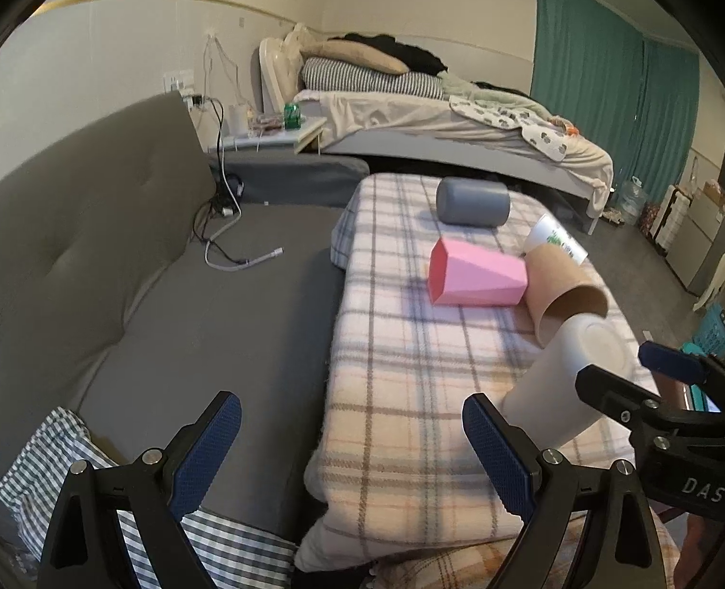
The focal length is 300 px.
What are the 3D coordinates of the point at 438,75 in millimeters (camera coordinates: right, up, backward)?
(517, 1466, -1517)

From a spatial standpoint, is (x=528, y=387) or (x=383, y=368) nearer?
(x=528, y=387)

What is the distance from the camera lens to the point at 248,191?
2.868ft

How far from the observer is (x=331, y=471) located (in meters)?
0.176

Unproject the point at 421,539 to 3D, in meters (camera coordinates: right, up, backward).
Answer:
(0.041, -0.158, -0.140)

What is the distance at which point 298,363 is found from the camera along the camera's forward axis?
0.477m

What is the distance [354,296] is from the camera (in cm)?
30.2

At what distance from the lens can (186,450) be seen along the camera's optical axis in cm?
6.6

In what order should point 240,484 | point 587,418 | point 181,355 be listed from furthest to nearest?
1. point 181,355
2. point 240,484
3. point 587,418

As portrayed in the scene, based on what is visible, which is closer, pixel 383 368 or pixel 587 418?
pixel 587 418

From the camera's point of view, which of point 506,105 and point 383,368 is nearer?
point 383,368

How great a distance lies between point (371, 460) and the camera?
0.601 feet

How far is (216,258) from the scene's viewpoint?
0.670 m

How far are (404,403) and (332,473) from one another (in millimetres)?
78

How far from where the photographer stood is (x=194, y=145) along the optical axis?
0.711m

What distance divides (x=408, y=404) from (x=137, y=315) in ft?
2.067

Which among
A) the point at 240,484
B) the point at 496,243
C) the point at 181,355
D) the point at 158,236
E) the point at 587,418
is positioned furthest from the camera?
the point at 158,236

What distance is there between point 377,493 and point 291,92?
177.2cm

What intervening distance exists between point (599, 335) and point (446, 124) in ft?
4.964

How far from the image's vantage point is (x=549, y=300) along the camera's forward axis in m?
0.225

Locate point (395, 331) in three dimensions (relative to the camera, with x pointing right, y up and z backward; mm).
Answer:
(30, -34, -270)

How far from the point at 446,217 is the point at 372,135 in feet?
3.995

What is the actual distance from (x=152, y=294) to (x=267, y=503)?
53.7 cm
